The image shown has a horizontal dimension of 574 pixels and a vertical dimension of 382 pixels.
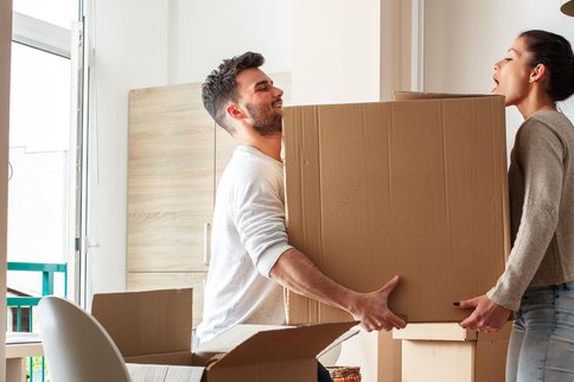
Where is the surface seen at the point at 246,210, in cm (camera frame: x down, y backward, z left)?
(4, -217, 9)

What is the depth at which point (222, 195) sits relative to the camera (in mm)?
2310

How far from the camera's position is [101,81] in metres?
4.95

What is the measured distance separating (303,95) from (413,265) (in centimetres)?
202

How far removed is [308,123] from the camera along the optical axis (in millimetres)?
1990

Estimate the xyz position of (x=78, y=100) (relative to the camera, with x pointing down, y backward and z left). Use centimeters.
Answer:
(-45, -486, 104)

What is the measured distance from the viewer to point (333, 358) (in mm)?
3446

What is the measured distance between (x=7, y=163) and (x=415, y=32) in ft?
8.02

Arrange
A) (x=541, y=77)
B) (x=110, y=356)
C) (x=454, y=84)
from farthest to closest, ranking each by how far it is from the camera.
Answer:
1. (x=454, y=84)
2. (x=541, y=77)
3. (x=110, y=356)

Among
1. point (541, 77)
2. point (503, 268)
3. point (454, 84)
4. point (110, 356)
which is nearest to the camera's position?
point (110, 356)

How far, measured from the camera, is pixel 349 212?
6.46 feet

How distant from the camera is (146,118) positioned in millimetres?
5009

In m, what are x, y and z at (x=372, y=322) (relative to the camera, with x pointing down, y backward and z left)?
(0.26, -1.92, -0.17)

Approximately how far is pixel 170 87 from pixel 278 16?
66 cm

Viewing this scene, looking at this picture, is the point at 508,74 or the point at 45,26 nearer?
the point at 508,74

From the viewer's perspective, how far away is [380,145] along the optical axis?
1962 millimetres

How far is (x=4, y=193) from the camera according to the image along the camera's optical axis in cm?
189

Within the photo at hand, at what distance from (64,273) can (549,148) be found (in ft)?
10.4

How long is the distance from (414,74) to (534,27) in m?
0.57

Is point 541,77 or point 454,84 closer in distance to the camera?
point 541,77

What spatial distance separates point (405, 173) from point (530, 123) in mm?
424

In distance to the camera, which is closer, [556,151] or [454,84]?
[556,151]

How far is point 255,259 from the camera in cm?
205
